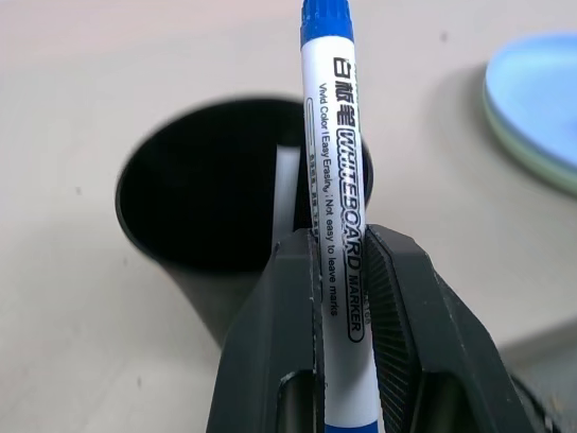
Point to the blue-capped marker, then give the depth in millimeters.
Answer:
[331, 161], 98 millimeters

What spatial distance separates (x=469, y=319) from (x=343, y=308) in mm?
35

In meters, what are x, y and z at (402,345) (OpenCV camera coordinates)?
(0.017, 0.020, 0.063)

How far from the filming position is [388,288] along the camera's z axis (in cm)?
7.2

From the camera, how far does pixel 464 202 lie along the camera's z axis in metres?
0.261

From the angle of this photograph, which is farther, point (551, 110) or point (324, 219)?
point (551, 110)

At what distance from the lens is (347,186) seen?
98mm

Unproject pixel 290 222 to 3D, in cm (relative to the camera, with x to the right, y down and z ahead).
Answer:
(0.1, 0.2, 13.7)

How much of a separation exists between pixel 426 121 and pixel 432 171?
53mm

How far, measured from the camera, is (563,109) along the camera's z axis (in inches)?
11.76

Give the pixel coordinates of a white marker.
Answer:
[285, 188]

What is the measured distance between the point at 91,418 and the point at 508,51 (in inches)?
14.32

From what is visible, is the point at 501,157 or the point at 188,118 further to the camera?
the point at 501,157

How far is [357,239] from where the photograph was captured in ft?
0.321

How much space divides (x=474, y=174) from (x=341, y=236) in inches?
8.37

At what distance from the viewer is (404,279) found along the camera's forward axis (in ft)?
0.234

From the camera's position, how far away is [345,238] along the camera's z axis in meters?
0.098

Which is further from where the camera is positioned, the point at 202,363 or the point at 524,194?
the point at 524,194

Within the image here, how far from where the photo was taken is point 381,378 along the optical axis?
78 mm
